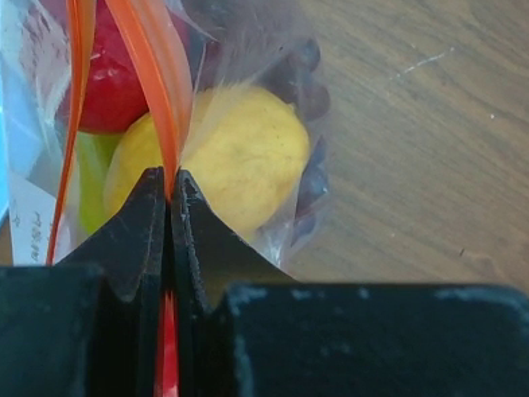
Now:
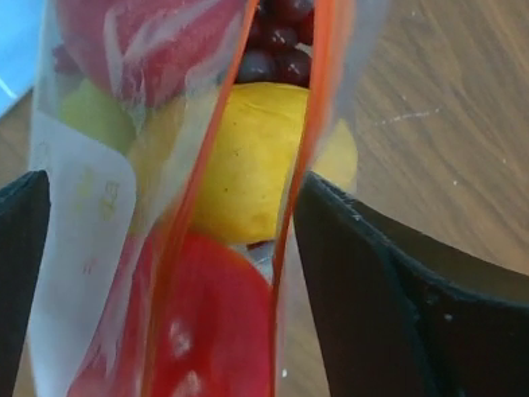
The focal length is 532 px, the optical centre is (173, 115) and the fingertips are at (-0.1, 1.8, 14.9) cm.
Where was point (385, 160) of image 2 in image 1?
[410, 112]
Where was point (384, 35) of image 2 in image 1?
out of view
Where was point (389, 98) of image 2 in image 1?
[398, 51]
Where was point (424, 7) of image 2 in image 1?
out of view
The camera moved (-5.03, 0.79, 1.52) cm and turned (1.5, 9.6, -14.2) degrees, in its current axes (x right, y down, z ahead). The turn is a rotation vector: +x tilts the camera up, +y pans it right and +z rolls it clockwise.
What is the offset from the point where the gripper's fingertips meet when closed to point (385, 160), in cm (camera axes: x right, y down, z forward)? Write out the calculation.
Match in image 1: (410, 112)
Lens distortion: small
Corrected for the turn = (410, 112) rotated by (-1.5, -9.6, 14.2) degrees = (303, 170)
Shift in x = 303 - 385 = -82 px
Pixels from centre = 303 - 173 = 130 px
Depth = (focal length × move right - pixels from centre × move ahead) / shift = (532 × (-5.03) - 130 × 1.52) / (-82) = (-2675.96 - 197.6) / (-82) = -2873.56 / (-82) = 35.0 cm
Right of the camera = (x - centre x) × depth / focal length = (385 - 173) × 35.0 / 532 = 13.9 cm
Down from the camera = (y - centre y) × depth / focal length = (160 - 115) × 35.0 / 532 = 3.0 cm
Offset = (right, down, depth) - fingertips = (13.9, 3.0, 35.0) - (-0.1, 1.8, 14.9) = (14.0, 1.2, 20.1) cm
Between the fingers? no
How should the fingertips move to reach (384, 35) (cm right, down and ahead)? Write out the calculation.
Match in image 1: out of view, so can't triangulate
Depth by eye ≈ 34.1 cm
Right of the camera = (x - centre x) × depth / focal length = (384 - 173) × 34.1 / 532 = 13.5 cm
Down from the camera = (y - centre y) × depth / focal length = (35 - 115) × 34.1 / 532 = -5.1 cm
Offset = (right, down, depth) - fingertips = (13.5, -5.1, 34.1) - (-0.1, 1.8, 14.9) = (13.6, -6.9, 19.2) cm
Between the fingers? no
